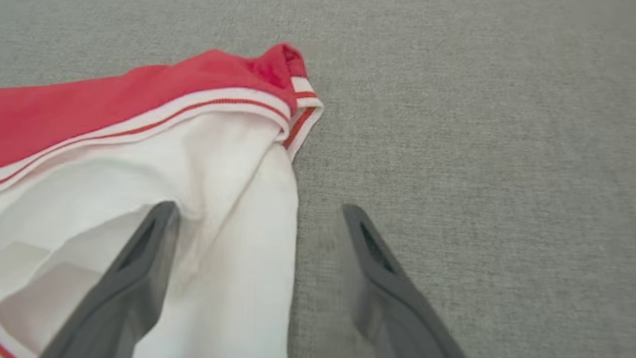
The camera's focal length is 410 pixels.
**Question:** How far back from the lens is the surface at (99,152) in mm?
**Answer:** It's 151 millimeters away.

**Question:** Where along the depth axis is the surface at (510,312), counting from the camera in mm?
**Answer:** The camera is 156 millimeters from the surface at (510,312).

**Question:** Estimate the camera's range to the surface at (622,37). Answer in mm.
**Answer:** The camera is 254 millimeters from the surface at (622,37).

**Question:** Which object has the greater depth, the surface at (102,58) or the surface at (271,120)?
**Answer:** Probably the surface at (102,58).

**Question:** If I'm looking through this camera, how far away is the surface at (609,164) in mm?
**Answer:** Looks like 195 millimeters.

**Question:** Can you tell how far the surface at (313,51) is from the camera in mm?
**Answer:** That's 232 millimeters.

